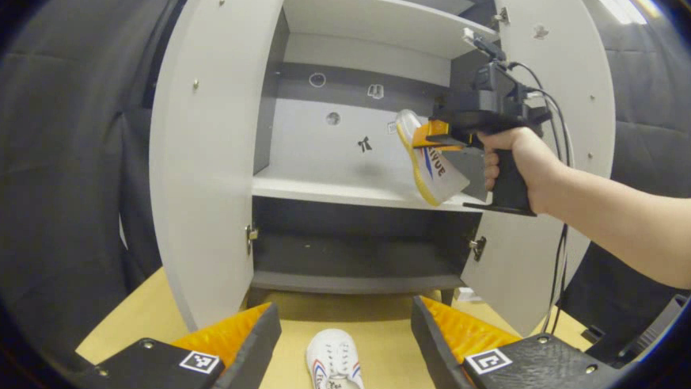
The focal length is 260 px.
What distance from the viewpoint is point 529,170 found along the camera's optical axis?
194 millimetres

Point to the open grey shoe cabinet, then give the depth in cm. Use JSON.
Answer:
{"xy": [362, 191], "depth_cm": 46.3}

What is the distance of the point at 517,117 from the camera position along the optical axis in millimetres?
203

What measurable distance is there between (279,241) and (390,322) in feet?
1.146

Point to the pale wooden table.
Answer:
[393, 386]

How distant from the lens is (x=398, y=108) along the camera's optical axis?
615mm

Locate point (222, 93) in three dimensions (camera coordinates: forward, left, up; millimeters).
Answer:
(227, 133, 121)

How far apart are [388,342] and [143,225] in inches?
35.00

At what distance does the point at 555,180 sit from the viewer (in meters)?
0.169

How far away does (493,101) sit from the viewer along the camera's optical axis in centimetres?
19.9

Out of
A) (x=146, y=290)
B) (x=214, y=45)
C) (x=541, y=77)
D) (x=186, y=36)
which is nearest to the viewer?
(x=186, y=36)

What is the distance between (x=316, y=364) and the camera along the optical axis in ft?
1.075

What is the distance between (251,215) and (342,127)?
33.7 cm

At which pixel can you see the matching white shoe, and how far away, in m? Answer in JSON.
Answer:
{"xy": [335, 371], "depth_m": 0.314}

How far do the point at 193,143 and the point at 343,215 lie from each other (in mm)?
519

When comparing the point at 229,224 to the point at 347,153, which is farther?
the point at 347,153

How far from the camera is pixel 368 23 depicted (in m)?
0.454

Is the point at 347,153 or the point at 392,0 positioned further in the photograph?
the point at 347,153

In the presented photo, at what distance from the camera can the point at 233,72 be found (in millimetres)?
243

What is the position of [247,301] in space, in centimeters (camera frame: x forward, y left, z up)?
(47.7, 21.2, -26.7)
